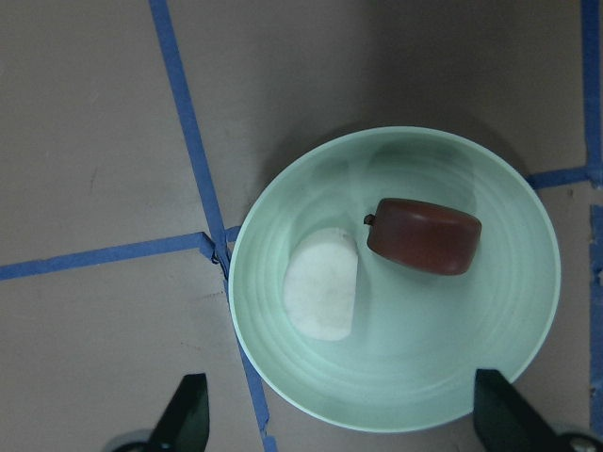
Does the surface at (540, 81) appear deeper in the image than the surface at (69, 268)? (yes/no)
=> no
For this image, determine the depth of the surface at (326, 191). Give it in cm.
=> 26.8 cm
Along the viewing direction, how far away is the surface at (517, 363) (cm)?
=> 28.0 cm
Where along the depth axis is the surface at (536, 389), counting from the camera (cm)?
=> 31.2 cm
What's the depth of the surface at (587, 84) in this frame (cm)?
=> 25.4 cm
